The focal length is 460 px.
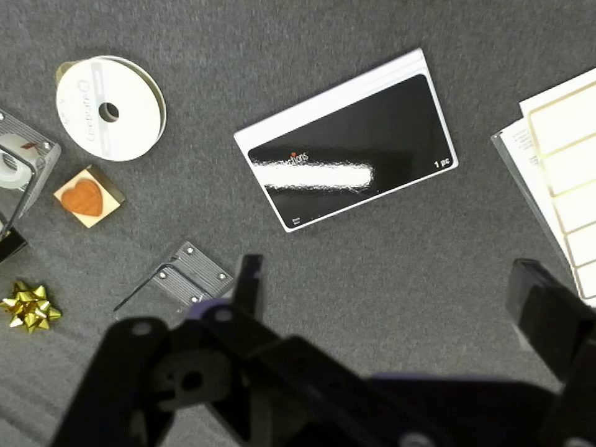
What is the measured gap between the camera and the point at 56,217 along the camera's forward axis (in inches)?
20.94

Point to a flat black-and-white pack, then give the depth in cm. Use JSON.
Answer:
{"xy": [348, 142], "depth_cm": 46.7}

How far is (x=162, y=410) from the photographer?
0.364 ft

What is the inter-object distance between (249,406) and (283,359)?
18 mm

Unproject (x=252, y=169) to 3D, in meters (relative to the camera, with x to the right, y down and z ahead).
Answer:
(-0.049, -0.057, 0.489)

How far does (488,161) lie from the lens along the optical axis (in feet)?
1.568

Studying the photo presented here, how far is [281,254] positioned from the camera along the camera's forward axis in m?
0.544

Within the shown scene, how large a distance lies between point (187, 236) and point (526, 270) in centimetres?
43.8

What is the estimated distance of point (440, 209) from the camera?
1.664ft

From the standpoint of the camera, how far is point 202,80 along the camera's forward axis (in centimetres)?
44.9

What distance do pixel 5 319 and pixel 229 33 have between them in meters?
0.482

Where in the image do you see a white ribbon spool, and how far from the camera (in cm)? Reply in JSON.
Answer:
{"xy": [130, 128], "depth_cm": 45.4}

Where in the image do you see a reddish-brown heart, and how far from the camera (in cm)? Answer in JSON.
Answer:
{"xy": [82, 198], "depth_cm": 49.1}

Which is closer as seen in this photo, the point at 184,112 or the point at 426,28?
the point at 426,28

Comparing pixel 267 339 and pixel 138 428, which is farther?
pixel 267 339

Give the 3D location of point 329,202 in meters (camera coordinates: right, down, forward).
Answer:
(0.035, -0.023, 0.501)

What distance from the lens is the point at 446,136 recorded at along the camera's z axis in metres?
0.461

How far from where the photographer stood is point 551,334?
133 millimetres

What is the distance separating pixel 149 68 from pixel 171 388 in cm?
40.0

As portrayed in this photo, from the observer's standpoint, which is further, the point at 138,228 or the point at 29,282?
the point at 29,282
